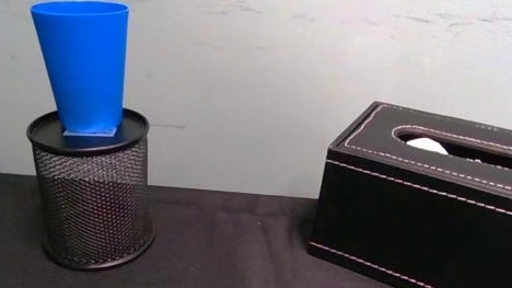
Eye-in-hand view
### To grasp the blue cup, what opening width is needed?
~5.0 cm

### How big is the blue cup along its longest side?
~9.4 cm

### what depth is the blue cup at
~26.1 cm

